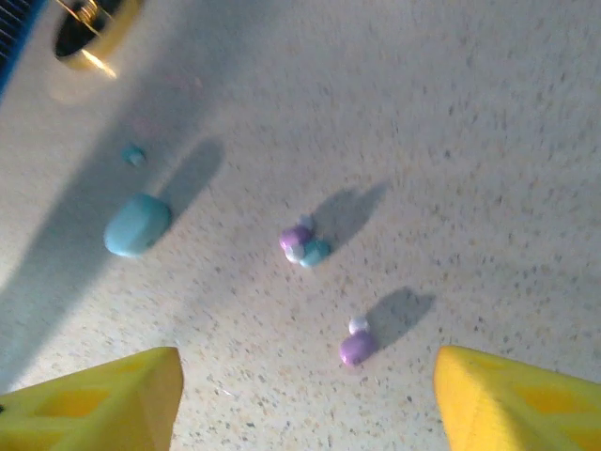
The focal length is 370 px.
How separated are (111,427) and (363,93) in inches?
10.17

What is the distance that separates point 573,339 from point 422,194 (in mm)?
106

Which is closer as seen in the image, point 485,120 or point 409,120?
point 485,120

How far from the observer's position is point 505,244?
0.20 metres

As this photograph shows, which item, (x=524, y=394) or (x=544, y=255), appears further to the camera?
(x=544, y=255)

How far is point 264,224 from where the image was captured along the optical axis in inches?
10.83

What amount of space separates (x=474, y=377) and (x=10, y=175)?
619 mm

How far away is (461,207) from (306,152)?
0.389 ft

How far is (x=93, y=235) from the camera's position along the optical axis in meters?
0.37

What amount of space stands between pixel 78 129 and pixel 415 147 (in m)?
0.42

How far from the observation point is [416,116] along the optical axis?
244mm

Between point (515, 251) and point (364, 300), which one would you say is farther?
point (364, 300)

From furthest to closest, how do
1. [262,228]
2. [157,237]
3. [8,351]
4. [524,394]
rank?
[8,351] > [157,237] > [262,228] > [524,394]

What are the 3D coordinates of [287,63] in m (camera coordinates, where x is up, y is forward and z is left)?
(0.143, 0.315, 0.012)

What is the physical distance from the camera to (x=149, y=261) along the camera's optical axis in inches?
12.61

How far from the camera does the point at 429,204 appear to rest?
22.3 centimetres

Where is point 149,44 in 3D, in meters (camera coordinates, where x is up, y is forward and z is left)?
(0.219, 0.432, 0.180)

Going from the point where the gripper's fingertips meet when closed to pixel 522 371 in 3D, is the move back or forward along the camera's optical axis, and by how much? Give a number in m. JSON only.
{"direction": "back", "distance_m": 0.019}

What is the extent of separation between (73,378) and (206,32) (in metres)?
0.40

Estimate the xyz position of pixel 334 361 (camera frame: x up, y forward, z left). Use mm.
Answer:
(-79, 220, -20)

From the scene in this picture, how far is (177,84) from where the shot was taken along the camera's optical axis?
382mm

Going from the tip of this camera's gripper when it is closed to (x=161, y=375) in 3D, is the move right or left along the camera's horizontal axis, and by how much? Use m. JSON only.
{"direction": "left", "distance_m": 0.033}

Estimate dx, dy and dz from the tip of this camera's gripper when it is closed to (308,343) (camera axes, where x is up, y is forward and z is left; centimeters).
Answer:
(-3.7, 13.8, -0.3)

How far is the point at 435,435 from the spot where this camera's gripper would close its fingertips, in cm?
13.4

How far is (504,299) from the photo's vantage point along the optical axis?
7.47 inches

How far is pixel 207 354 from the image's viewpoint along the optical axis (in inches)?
10.37

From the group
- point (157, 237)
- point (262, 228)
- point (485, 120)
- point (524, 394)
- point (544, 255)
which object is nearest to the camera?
point (524, 394)
